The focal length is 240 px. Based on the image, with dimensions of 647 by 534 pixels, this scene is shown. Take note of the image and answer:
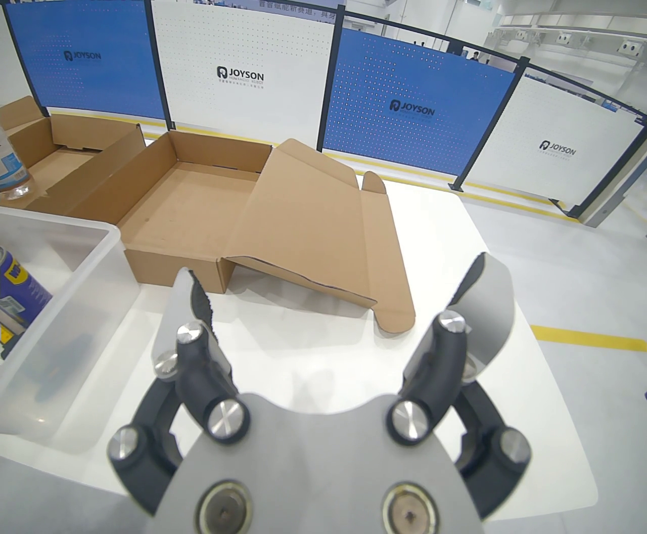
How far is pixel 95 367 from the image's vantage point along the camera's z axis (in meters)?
0.23

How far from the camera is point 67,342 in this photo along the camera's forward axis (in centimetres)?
19.3

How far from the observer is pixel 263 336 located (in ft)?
0.94

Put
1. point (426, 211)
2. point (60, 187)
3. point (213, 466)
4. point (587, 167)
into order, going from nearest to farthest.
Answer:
1. point (213, 466)
2. point (60, 187)
3. point (426, 211)
4. point (587, 167)

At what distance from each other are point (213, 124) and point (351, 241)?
2526 mm

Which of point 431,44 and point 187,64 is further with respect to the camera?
point 187,64

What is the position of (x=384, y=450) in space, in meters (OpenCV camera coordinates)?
(0.014, 0.044, 0.053)

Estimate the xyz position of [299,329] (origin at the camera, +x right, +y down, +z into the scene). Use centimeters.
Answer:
(-2.9, 9.1, 30.0)

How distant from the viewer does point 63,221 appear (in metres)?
0.23

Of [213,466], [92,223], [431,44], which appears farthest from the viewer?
[431,44]

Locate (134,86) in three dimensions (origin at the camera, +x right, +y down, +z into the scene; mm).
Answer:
(-1741, -1568, 2072)

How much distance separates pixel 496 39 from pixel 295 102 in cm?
222.0

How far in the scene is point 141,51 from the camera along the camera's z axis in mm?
1870

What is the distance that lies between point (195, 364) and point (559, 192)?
3.47 m

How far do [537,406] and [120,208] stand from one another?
64.7cm

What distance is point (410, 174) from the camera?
242.8 centimetres

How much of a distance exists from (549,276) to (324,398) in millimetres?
2166

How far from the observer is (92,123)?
456 millimetres

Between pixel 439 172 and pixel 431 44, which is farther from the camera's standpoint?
pixel 439 172

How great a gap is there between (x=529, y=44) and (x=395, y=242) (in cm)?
348.0

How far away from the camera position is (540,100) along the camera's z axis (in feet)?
6.07

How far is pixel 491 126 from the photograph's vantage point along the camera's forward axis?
2.05 meters
